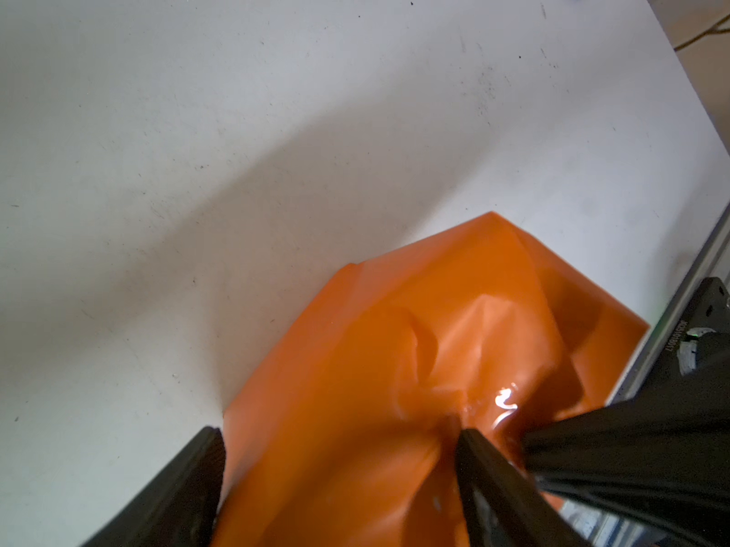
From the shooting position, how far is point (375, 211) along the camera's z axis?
0.233 meters

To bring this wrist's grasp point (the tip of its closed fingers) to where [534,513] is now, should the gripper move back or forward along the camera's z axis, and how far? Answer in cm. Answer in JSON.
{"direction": "back", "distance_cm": 2.9}

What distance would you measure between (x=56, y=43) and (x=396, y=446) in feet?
0.882

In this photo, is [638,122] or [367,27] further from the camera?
[638,122]

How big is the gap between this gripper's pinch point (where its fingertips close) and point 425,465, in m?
0.025

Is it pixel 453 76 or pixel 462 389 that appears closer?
pixel 462 389

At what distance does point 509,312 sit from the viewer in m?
0.105

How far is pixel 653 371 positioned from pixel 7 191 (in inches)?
21.23

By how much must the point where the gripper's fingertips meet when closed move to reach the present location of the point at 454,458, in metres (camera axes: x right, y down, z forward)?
(0.035, 0.004, 0.003)

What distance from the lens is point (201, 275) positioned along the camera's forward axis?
0.606 feet

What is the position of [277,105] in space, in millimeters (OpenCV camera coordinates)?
(-62, -111, 211)

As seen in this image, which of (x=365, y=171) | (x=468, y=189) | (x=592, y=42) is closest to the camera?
(x=365, y=171)

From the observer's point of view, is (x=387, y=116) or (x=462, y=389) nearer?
(x=462, y=389)

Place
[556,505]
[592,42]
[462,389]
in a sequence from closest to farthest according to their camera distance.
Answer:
[462,389] → [556,505] → [592,42]

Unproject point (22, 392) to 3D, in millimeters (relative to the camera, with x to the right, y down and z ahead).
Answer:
(-182, 59, 148)

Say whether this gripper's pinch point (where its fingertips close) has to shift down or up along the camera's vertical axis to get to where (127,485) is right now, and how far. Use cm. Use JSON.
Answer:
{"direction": "down", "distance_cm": 6.2}

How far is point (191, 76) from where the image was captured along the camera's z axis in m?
0.191

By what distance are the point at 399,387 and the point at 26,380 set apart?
20.1 cm

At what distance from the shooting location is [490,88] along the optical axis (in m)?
0.287

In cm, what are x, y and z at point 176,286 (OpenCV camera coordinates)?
(-11.6, 0.8, 17.9)

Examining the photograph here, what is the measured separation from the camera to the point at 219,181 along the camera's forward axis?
0.633 feet

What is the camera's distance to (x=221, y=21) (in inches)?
7.93

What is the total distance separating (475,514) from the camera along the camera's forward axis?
0.086 metres

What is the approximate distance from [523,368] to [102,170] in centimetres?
23.4

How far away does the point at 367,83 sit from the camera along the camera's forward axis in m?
0.240

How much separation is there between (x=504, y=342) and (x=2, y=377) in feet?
0.792

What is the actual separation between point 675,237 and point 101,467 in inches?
21.90
